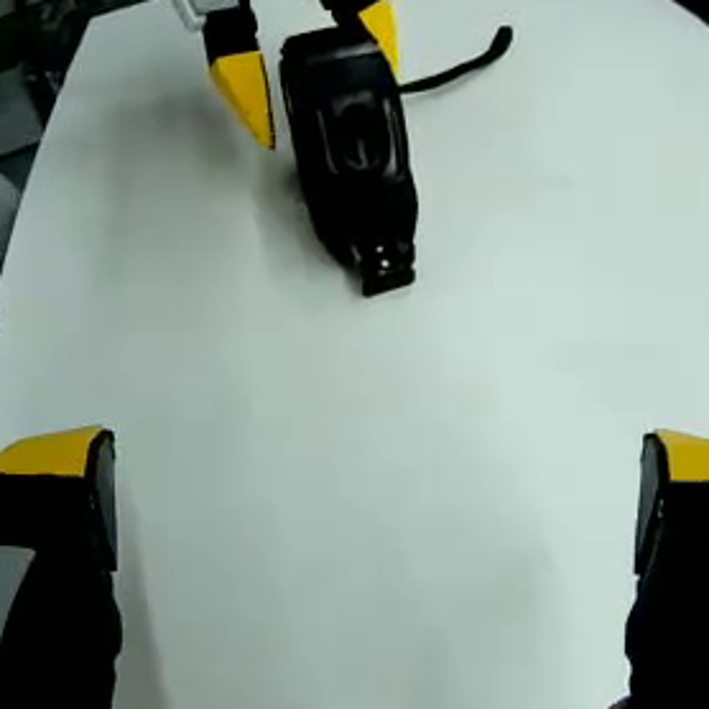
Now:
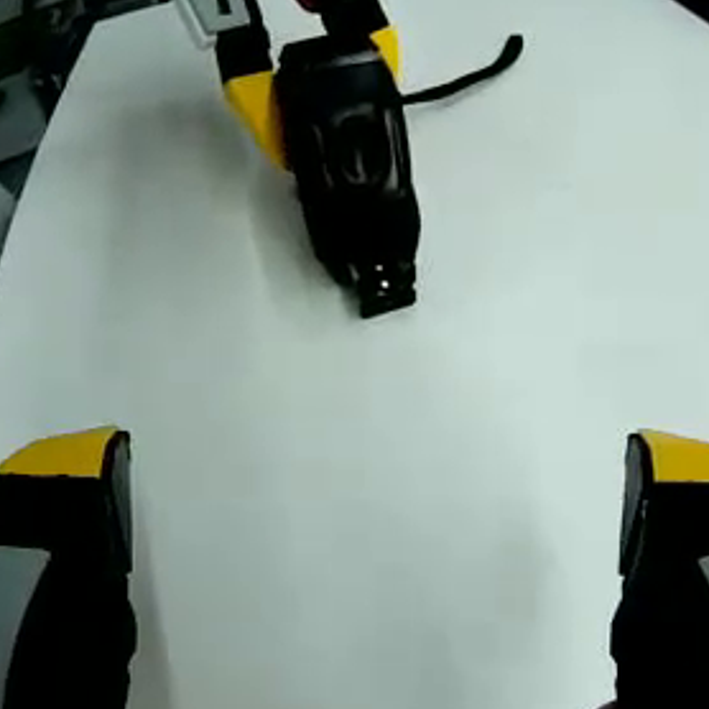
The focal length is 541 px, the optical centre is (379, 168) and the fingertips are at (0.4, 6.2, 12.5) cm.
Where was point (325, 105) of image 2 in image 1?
[326, 94]
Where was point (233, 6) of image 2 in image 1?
out of view
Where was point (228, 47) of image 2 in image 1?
[215, 27]
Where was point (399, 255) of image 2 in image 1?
[398, 236]
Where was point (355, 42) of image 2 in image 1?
[354, 33]
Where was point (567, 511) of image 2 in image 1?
[562, 509]
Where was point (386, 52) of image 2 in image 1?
[384, 44]
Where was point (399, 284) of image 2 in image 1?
[399, 264]
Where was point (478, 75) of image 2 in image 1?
[469, 65]
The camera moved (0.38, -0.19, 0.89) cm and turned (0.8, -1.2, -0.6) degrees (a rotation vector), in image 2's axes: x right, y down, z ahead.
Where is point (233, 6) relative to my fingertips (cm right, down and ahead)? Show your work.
Same point in image 1: out of view, so can't triangulate
Depth ≈ 23.0 cm
Right of the camera ≈ -6.6 cm
Down from the camera ≈ -7.3 cm
From the fingertips = (right, down, depth) - fingertips = (-6.6, -7.3, 23.0) - (0.4, 6.2, 12.5) = (-7.0, -13.5, 10.5) cm
Is that point where the fingertips would close? no
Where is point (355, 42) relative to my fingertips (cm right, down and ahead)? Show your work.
Same point in image 1: (354, 33)
Lens distortion: too large to triangulate
Depth ≈ 21.8 cm
Right of the camera = (x - centre x) * depth / focal length = (355 - 379) * 21.8 / 541 = -1.0 cm
Down from the camera = (y - centre y) * depth / focal length = (42 - 168) * 21.8 / 541 = -5.1 cm
From the fingertips = (right, down, depth) - fingertips = (-1.0, -5.1, 21.8) - (0.4, 6.2, 12.5) = (-1.4, -11.3, 9.3) cm
Is that point where the fingertips would close? no
